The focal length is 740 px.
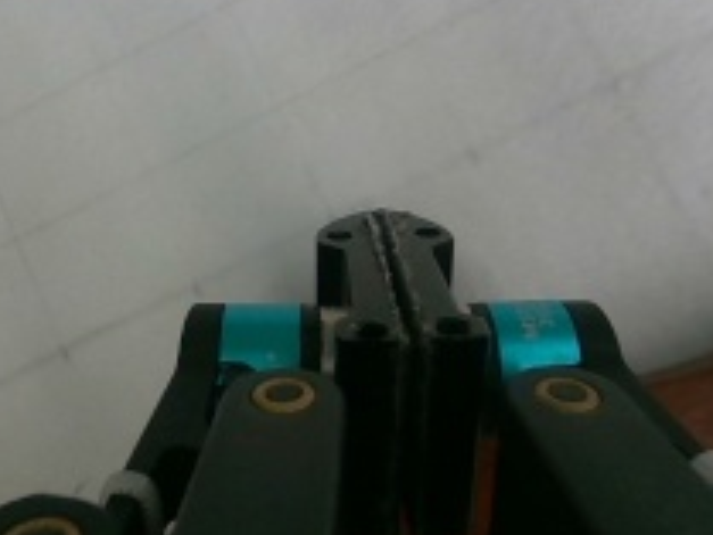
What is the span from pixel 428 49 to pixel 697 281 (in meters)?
0.053

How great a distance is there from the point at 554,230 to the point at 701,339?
26 mm

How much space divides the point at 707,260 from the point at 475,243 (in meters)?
0.033

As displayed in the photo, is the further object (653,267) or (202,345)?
(653,267)

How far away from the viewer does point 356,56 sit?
11.6 centimetres

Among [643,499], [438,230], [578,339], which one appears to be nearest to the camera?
[643,499]

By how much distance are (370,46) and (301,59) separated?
0.036 feet

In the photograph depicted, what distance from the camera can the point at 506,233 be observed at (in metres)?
0.113

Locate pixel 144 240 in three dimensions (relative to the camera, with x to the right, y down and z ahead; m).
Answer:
(-0.034, -0.004, 0.116)

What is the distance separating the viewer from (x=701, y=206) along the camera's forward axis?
11.3 centimetres

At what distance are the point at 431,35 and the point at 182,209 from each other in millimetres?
47

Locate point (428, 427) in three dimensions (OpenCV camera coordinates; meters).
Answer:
(0.007, 0.017, 0.078)

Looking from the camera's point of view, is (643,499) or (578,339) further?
(578,339)

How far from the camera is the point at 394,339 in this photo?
0.076 m

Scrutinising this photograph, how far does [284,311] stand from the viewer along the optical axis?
88 millimetres

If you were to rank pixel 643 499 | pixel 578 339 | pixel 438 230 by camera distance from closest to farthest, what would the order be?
pixel 643 499 → pixel 578 339 → pixel 438 230

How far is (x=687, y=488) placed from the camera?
62 millimetres

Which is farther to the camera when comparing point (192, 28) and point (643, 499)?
point (192, 28)

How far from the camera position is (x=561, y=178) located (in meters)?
0.113

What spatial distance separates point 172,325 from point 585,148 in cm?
6.9

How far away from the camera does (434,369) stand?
77 millimetres

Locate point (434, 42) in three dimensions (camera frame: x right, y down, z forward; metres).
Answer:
(0.012, -0.035, 0.115)

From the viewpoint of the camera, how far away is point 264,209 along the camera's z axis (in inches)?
4.53
